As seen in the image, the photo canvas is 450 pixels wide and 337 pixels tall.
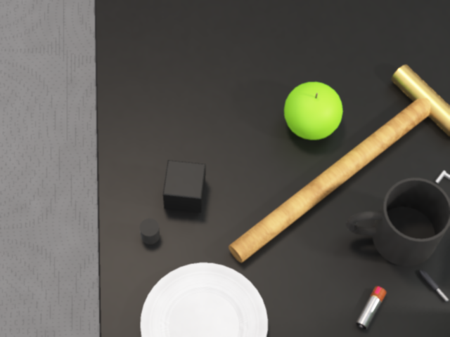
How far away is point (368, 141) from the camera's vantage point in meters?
1.21

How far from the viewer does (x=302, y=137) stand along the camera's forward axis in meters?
1.21

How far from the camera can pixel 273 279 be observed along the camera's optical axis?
3.800 ft

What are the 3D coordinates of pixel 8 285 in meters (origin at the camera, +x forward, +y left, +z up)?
(1.886, 0.409, -0.221)

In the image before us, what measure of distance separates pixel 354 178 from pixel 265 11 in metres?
0.26

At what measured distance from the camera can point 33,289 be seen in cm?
188.3

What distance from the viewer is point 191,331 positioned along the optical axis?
1126 mm

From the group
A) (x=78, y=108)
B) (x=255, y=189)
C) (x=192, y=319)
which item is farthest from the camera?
(x=78, y=108)

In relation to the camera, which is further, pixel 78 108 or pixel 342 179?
pixel 78 108

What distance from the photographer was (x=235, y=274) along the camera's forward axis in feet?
3.75

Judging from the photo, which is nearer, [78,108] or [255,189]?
[255,189]

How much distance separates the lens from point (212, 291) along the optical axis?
114.5cm

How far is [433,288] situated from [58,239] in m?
0.96

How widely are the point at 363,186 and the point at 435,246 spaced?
12.2 cm

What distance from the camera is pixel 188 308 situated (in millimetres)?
1137

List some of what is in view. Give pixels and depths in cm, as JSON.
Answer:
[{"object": "plug", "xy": [432, 283], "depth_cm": 115.2}, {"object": "hammer", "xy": [350, 161], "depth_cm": 119.6}]

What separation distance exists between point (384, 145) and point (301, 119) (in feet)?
0.36

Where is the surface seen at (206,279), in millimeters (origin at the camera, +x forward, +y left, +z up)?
(1145, 21, -127)
